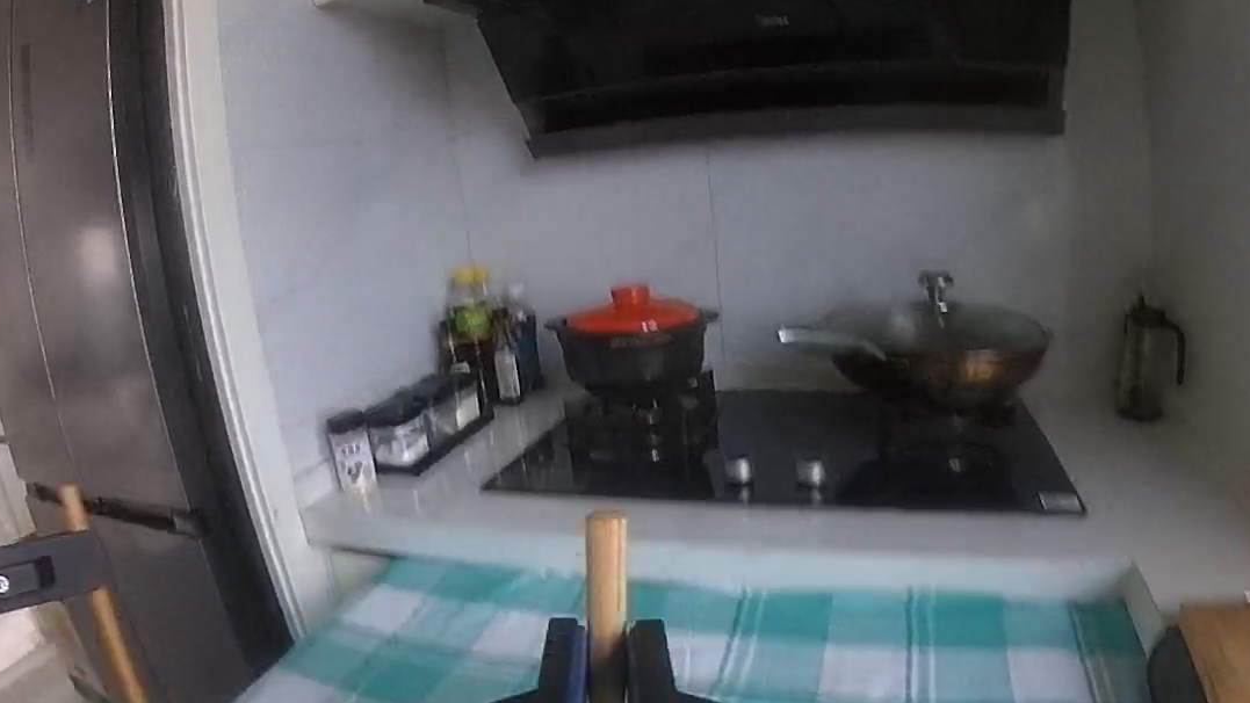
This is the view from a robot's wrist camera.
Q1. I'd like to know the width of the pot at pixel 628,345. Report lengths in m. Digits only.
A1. 0.204

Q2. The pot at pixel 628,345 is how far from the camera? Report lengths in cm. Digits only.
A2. 94.3

